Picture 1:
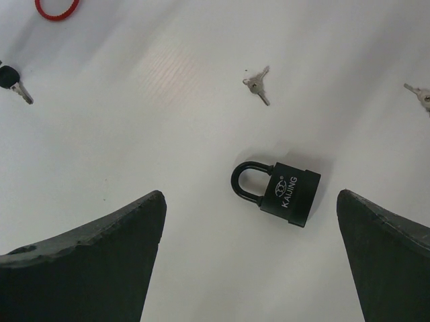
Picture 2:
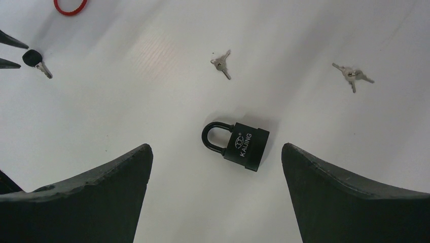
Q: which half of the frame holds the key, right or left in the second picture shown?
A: left
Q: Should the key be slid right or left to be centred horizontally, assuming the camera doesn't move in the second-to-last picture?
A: right
